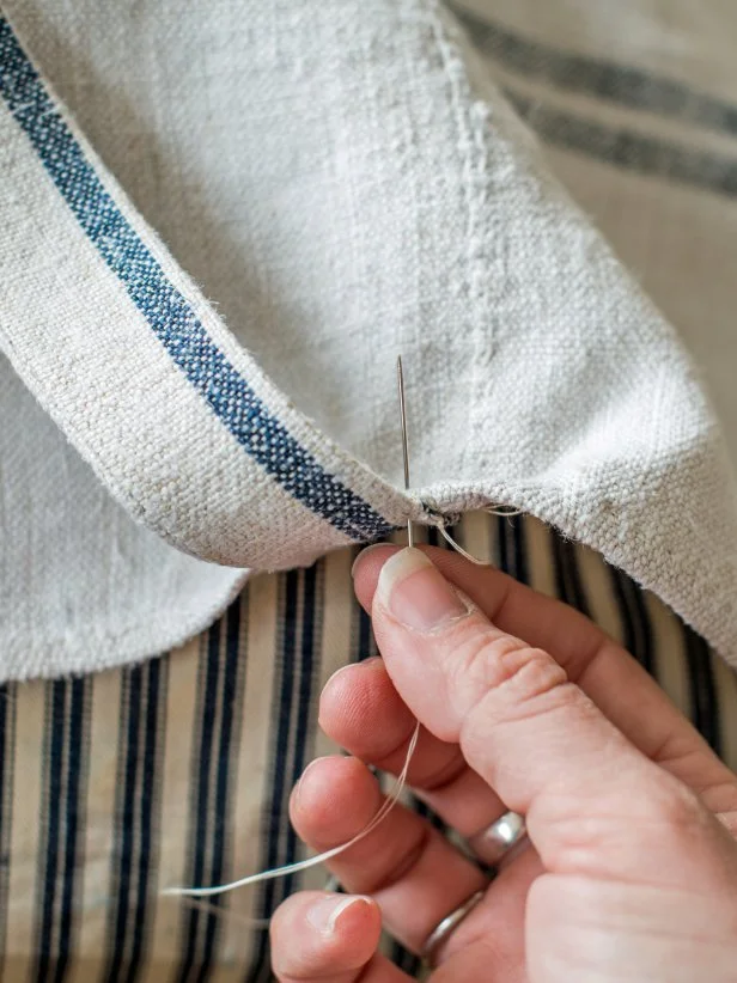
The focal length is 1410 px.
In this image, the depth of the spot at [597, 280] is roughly 9.3 inches.
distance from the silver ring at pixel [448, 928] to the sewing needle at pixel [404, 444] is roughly 3.5 inches
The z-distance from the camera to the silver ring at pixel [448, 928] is 9.9 inches.
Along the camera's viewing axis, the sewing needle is 8.9 inches out.
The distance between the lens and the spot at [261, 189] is 9.4 inches.
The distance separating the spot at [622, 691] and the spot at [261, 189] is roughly 4.2 inches.
